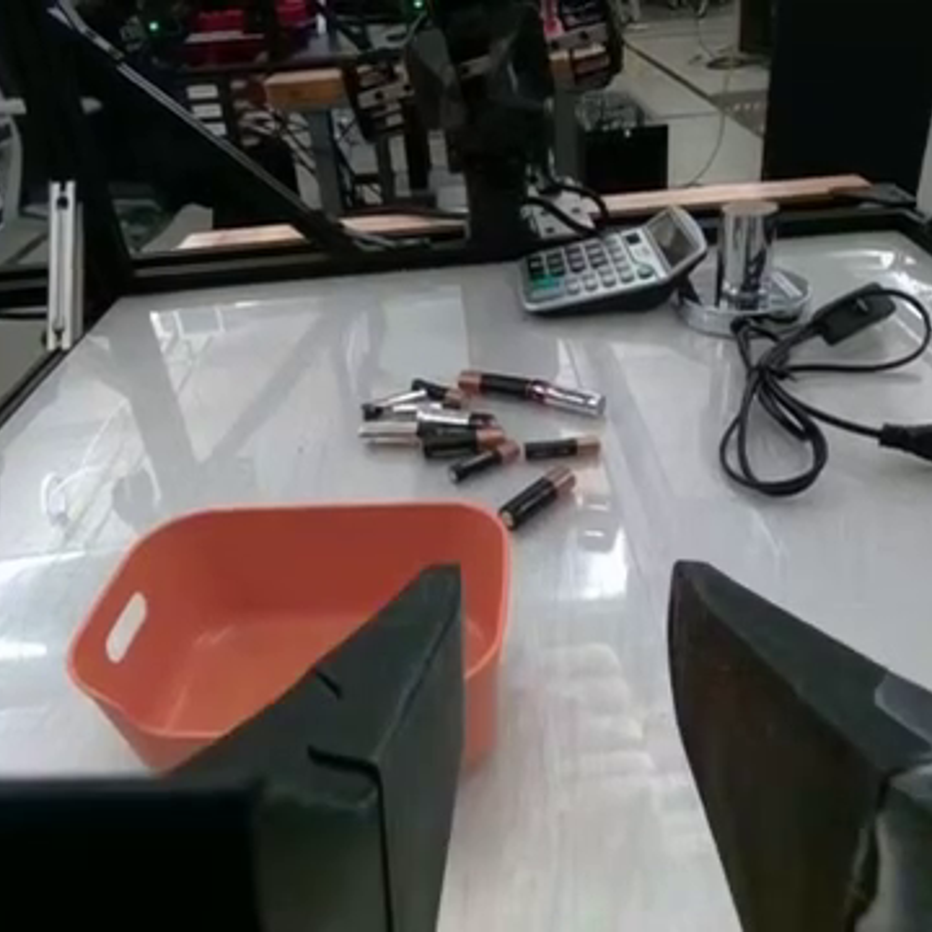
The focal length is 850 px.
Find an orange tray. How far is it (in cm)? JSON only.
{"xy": [247, 586], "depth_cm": 36.9}
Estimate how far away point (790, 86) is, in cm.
279.1
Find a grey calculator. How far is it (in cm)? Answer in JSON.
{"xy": [620, 270], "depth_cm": 65.1}
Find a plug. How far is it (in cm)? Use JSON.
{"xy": [930, 441], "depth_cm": 43.1}
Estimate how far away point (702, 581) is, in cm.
9.7
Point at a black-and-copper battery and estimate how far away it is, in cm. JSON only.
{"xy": [506, 451], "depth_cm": 47.1}
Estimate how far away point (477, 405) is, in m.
0.538
